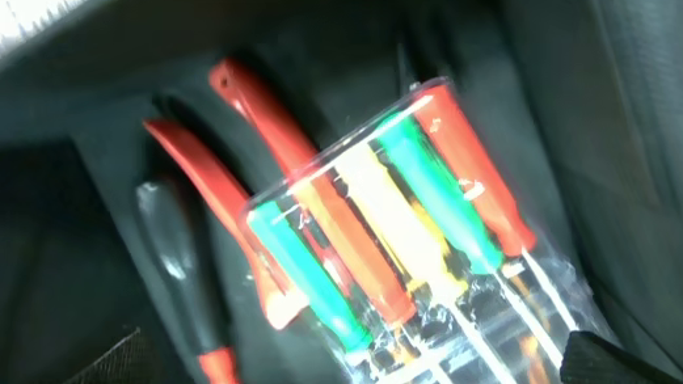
Operator: What is the distance between the camera and pixel (346,177)? Give it in millimeters. Digits only.
Robot: 128
Operator: What is the distance between the camera and pixel (218,313)? Give it in millimeters. Digits only.
Robot: 188
Operator: What is the distance between the camera and pixel (283,9)? Give it in millimeters. Digits only.
Robot: 129
Operator: What is the distance between the camera and pixel (227,189)? Give it in millimeters. Digits only.
Robot: 166
